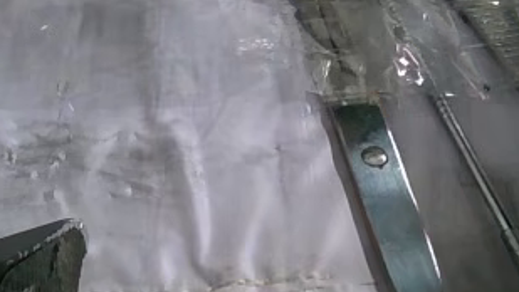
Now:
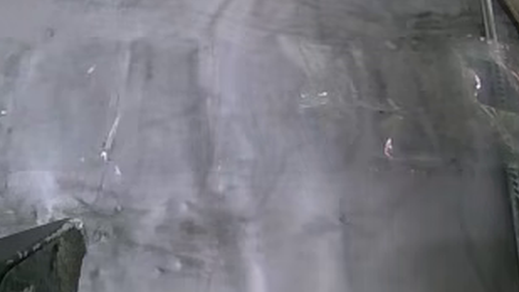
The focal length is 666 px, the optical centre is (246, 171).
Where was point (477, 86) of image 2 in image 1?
[400, 30]
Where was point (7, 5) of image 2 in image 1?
out of view
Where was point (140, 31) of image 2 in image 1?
out of view
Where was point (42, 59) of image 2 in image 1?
out of view
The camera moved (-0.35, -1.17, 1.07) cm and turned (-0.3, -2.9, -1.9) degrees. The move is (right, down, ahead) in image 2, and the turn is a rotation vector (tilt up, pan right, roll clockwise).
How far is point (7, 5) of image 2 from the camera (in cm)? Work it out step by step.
In image 1: out of view, so can't triangulate
Estimated depth ≈ 14.3 cm
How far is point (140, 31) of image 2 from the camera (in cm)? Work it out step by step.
In image 1: out of view, so can't triangulate
Estimated depth ≈ 13.5 cm
